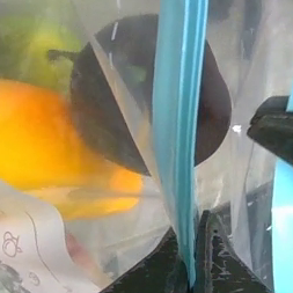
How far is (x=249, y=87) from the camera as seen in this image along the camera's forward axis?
416 millimetres

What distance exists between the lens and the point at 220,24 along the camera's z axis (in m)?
0.389

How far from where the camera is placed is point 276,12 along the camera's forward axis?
0.424 meters

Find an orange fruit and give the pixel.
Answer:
[0, 142]

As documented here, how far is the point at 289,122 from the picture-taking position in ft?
0.487

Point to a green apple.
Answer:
(36, 50)

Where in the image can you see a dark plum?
[133,102]

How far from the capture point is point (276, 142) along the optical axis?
156mm
